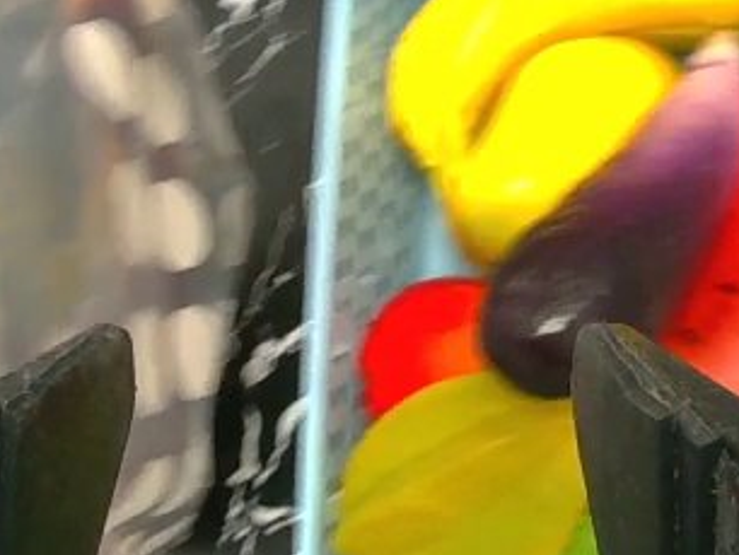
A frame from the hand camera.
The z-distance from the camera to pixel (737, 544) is 8.5 cm.
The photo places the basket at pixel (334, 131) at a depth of 33.3 cm.
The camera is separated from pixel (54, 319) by 28.9 cm.
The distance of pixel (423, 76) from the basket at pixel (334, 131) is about 4.3 cm.
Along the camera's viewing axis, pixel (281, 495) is 40.3 cm out.
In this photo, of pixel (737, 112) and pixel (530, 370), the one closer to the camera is pixel (530, 370).
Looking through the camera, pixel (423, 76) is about 35.0 cm away.
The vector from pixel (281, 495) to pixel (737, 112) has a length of 23.9 cm.
